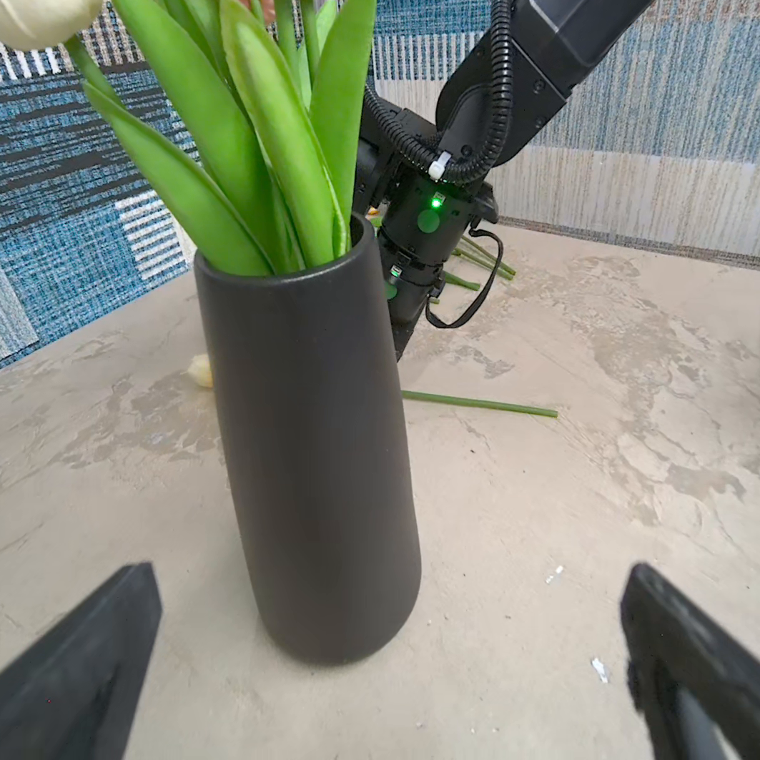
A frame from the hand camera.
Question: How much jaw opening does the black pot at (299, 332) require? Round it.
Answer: Approx. 3 inches

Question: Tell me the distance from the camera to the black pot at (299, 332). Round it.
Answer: Approx. 7 inches

